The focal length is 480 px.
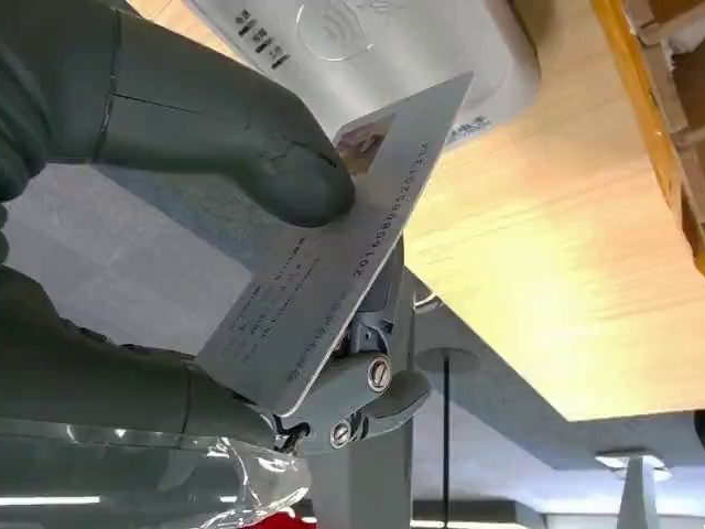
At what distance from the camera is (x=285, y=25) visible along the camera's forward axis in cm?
16.4

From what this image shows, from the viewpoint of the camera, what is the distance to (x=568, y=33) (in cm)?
19.0

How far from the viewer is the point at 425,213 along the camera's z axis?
0.282m

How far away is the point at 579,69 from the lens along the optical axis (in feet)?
0.662

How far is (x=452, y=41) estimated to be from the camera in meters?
0.165

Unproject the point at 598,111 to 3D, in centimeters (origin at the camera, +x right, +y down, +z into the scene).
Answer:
(11.0, -6.8, 21.7)

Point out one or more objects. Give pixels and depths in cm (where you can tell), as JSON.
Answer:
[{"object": "sensor", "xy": [381, 45], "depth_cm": 16.8}, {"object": "white printed card", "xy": [331, 248]}]

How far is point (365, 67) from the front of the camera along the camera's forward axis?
0.574 ft

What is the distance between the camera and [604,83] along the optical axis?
0.675 feet

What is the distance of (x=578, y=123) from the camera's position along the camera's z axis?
0.734 ft
